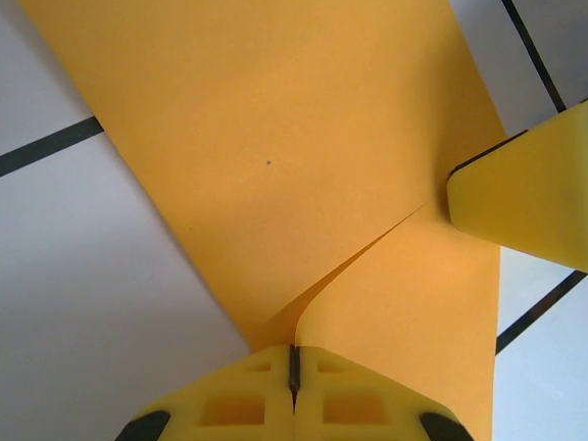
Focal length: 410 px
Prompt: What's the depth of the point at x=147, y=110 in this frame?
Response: Roughly 3.5 in from the viewpoint.

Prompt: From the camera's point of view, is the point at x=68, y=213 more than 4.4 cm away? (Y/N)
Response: Y.

